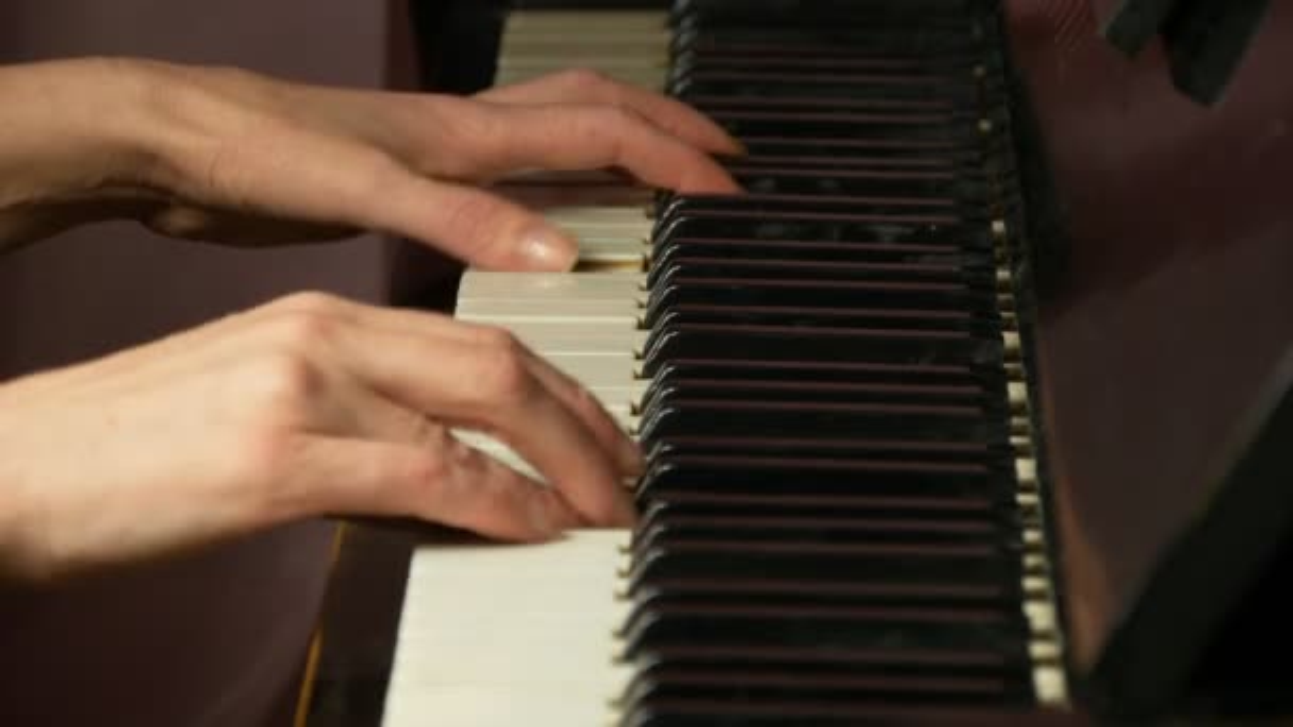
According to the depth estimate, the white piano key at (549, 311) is 0.901m from the camera.
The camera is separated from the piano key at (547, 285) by 0.915m.
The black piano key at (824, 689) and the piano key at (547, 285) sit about 0.202m from each other.
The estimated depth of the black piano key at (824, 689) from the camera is 0.752m.
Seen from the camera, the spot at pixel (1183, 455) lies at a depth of 0.741m.
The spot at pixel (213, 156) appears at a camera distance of 0.944m.
